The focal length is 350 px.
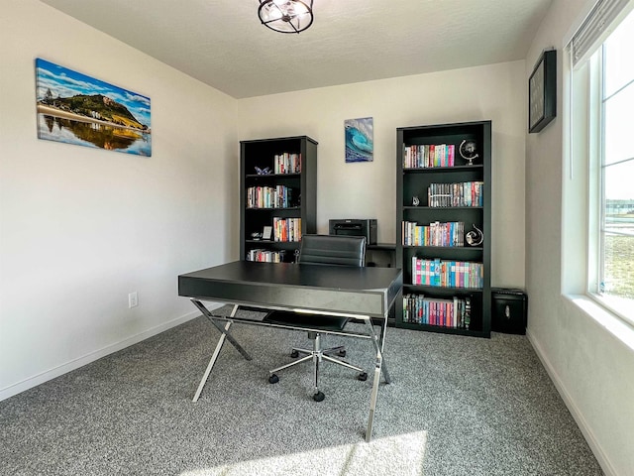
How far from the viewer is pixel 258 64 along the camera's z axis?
3.27m

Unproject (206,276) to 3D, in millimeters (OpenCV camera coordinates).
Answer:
(-598, 206, 1901)

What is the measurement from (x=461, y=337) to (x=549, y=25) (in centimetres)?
243

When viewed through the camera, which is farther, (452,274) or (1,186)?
(452,274)

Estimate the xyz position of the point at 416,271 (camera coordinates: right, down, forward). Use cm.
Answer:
(93, 31, 328)

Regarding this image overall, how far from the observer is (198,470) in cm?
149

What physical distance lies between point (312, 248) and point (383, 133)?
1.78 m

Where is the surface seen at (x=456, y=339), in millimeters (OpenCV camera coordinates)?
(1191, 869, 3006)

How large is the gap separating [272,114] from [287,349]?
2703 millimetres

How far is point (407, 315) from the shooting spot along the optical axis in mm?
3324

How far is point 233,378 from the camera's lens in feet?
7.59

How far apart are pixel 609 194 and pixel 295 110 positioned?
3.08 metres

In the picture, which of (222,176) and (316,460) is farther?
(222,176)

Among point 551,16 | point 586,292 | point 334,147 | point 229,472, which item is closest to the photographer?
point 229,472

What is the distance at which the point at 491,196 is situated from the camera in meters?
3.07

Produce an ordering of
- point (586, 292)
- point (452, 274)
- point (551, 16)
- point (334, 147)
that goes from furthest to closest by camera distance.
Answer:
point (334, 147), point (452, 274), point (551, 16), point (586, 292)

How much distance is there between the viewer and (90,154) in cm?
259

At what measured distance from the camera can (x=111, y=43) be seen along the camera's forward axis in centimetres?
273

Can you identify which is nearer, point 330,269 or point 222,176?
point 330,269

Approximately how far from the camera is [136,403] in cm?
202

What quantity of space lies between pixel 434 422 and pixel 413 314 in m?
1.55

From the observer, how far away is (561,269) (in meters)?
2.08

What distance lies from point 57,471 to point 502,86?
4110 millimetres
